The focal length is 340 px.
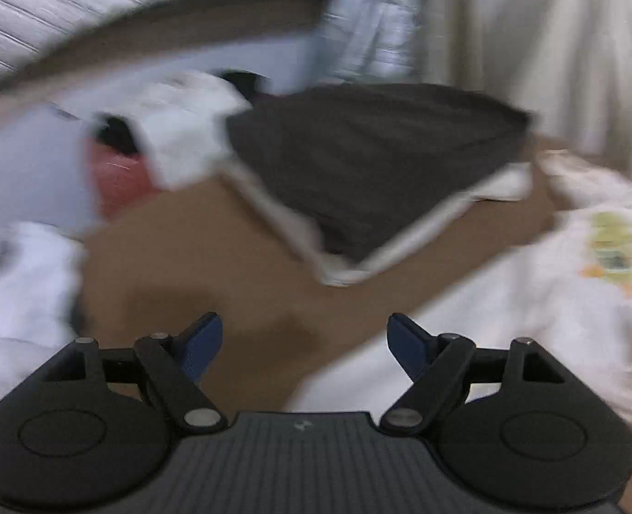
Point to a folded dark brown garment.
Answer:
[370, 161]

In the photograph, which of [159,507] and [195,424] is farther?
[195,424]

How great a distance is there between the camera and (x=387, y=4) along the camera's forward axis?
2.791ft

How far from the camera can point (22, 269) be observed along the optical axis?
1.172ft

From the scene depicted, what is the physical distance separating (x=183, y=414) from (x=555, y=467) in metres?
0.07

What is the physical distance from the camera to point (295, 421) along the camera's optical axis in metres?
0.06

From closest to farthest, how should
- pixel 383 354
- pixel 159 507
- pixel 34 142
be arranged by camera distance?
1. pixel 159 507
2. pixel 383 354
3. pixel 34 142

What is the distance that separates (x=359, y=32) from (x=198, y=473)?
1127mm

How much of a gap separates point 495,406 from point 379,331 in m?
0.27

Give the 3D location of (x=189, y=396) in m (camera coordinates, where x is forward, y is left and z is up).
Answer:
(0.069, 0.028, -0.032)

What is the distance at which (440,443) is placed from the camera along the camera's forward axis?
5.5 centimetres

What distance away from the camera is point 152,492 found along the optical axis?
40mm

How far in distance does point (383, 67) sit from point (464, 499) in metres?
1.15

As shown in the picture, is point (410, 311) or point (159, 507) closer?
point (159, 507)

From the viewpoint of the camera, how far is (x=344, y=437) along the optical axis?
0.06 meters

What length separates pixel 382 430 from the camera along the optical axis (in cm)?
6.2

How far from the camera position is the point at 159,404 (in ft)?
0.23

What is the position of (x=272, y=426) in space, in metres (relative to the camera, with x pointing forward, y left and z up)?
(0.061, 0.008, -0.033)
